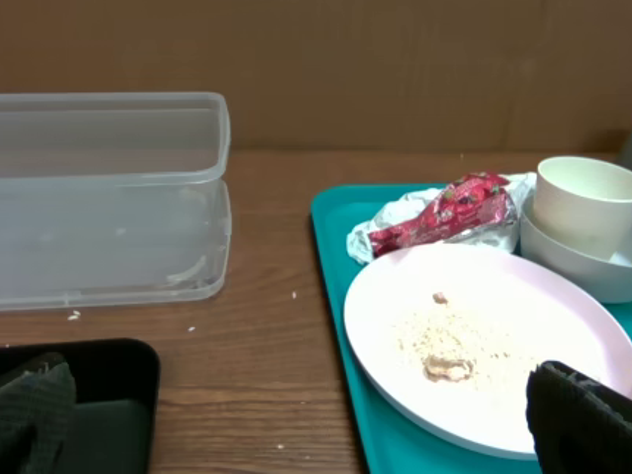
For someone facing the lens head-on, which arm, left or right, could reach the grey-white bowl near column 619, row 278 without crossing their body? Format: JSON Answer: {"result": "left"}
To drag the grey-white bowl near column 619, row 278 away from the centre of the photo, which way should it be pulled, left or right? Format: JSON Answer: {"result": "right"}
